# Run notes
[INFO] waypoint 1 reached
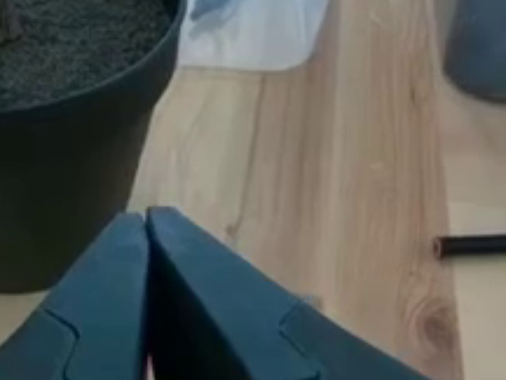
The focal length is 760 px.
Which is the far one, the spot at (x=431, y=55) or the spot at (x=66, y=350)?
The spot at (x=431, y=55)
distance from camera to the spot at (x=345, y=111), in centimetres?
36.3 cm
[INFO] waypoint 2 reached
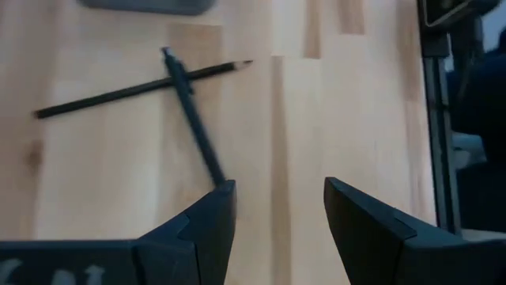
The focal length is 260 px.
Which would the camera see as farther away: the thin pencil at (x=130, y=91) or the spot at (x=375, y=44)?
The spot at (x=375, y=44)
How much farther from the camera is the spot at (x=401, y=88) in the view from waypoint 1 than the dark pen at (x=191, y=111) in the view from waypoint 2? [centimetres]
16.6 cm
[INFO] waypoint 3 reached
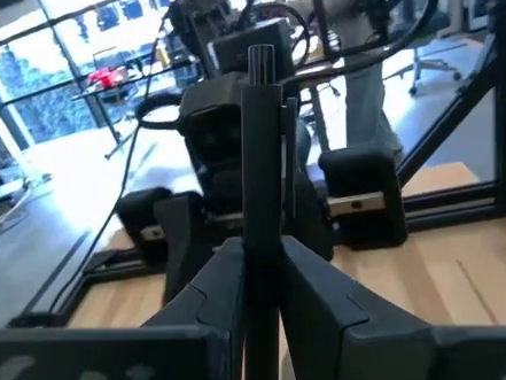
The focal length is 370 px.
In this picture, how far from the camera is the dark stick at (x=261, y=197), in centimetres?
9.5 cm
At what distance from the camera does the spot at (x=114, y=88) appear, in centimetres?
394.1 cm
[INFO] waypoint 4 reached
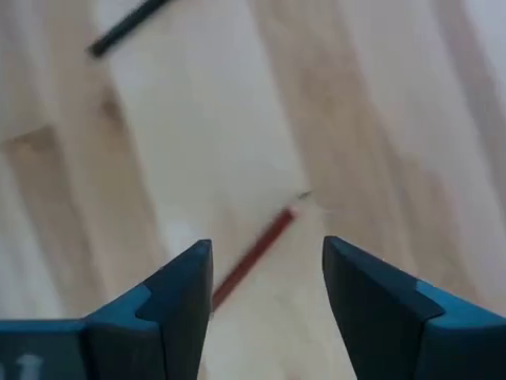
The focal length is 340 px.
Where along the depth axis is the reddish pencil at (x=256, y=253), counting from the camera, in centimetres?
19.7 cm
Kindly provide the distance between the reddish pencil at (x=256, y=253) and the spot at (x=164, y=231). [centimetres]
5.6 cm
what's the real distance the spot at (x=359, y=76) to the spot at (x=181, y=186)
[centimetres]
12.0 cm
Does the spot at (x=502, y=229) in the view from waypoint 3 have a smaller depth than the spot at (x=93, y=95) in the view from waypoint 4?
No
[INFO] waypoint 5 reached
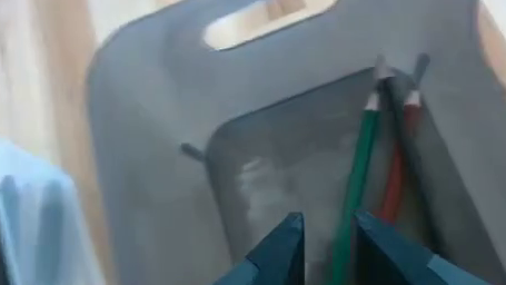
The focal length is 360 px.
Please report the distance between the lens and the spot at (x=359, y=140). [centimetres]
18.7 cm
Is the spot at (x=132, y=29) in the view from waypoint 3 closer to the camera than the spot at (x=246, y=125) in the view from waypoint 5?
No
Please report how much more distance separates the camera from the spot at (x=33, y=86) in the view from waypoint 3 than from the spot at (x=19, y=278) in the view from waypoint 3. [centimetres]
168.9 cm
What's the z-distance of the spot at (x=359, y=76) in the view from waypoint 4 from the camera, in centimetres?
19.6 cm
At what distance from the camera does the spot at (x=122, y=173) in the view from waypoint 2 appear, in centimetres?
20.8 cm
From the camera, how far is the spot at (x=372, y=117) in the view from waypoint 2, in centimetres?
24.1 cm
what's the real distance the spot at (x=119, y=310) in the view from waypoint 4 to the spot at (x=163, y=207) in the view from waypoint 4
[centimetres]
14.5 cm
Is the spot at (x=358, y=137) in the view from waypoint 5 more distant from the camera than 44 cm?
No
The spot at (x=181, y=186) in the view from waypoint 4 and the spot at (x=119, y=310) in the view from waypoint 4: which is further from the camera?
The spot at (x=181, y=186) in the view from waypoint 4
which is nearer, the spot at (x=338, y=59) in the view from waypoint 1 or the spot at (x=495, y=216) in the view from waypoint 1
The spot at (x=495, y=216) in the view from waypoint 1
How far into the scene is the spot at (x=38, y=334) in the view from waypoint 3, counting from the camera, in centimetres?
3.4 cm
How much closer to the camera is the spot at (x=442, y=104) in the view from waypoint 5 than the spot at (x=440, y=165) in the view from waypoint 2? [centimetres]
5.4 cm
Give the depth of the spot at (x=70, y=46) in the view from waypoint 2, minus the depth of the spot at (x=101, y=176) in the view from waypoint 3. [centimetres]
-355.5 cm
